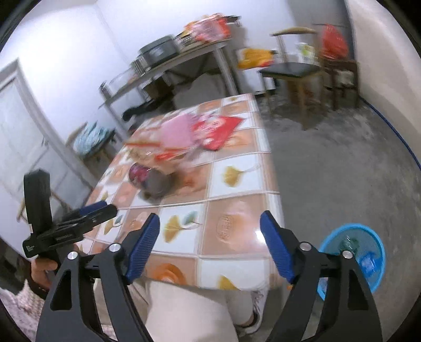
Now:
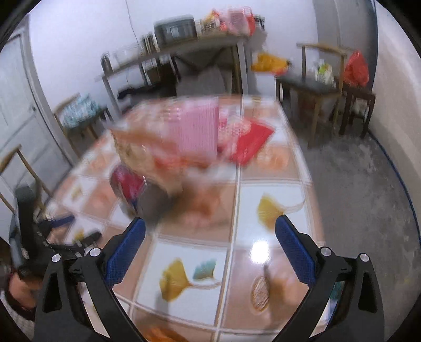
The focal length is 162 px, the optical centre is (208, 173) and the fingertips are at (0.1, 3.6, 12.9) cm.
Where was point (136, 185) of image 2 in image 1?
[145, 173]
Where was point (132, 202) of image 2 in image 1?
[144, 184]
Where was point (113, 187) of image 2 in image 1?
[131, 180]
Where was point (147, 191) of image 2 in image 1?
[153, 175]
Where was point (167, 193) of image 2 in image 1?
[165, 176]
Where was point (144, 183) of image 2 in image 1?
[150, 169]
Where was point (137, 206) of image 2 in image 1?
[147, 186]
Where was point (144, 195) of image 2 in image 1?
[151, 178]
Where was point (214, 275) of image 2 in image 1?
[196, 220]
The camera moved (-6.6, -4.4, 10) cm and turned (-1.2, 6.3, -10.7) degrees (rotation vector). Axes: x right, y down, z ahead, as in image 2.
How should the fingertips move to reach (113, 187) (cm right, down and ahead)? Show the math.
Match in image 1: (131, 180)
Lens distortion: too large to triangulate
Depth ≈ 19.6 cm
Right of the camera ≈ -13.2 cm
Down from the camera ≈ 2.0 cm
From the fingertips = (right, down, depth) - fingertips = (-13.2, 2.0, 19.6) - (0.1, 3.6, 12.9) = (-13.3, -1.6, 6.7) cm
If I closed now, would that point be between the fingertips? no
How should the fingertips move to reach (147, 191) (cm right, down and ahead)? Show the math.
Match in image 1: (153, 175)
Lens distortion: small
Corrected for the turn = (153, 175) rotated by (1.2, -6.3, 10.7) degrees = (133, 159)
Parallax in y = 159 - 191 = -32 px
Pixels from centre = 159 - 173 = -14 px
Depth = (focal length · move down - pixels from centre · move ahead) / parallax = (162 · (-4.4) - (-14) · 10) / (-32) = (-712.8 - (-140)) / (-32) = -572.8 / (-32) = 17.9 cm
Right of the camera ≈ -7.2 cm
Down from the camera ≈ 2.2 cm
From the fingertips = (right, down, depth) - fingertips = (-7.2, 2.2, 17.9) - (0.1, 3.6, 12.9) = (-7.3, -1.4, 5.0) cm
If I closed now, would that point be between the fingertips? no
